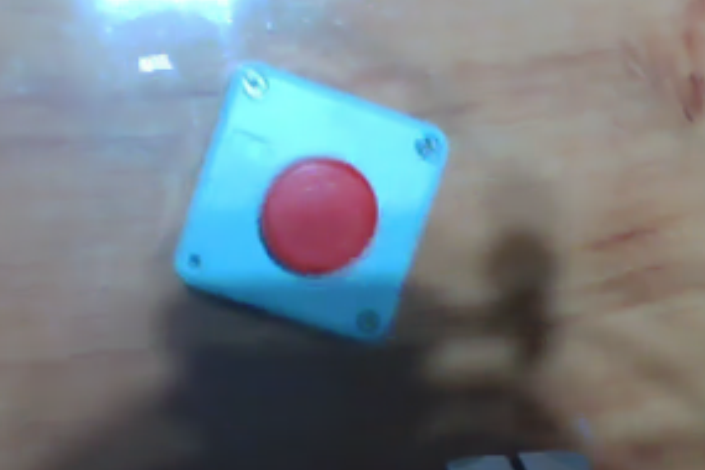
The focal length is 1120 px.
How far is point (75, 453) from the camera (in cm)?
42.2
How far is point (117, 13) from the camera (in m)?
0.405
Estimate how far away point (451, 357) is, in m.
0.434
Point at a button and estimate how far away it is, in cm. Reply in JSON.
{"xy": [317, 209], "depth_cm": 33.1}
